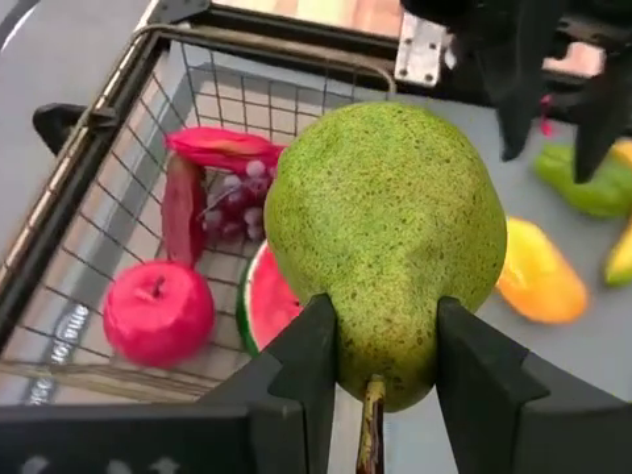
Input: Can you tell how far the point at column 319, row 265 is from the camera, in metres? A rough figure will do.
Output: 0.10
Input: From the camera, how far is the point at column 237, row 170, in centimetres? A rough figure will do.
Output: 37
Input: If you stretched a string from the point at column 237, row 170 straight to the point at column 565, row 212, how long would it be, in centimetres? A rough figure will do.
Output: 33
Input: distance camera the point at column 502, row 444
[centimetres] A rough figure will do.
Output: 6
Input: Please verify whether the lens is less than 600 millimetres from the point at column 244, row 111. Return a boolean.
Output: true
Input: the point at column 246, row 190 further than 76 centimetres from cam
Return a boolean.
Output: false
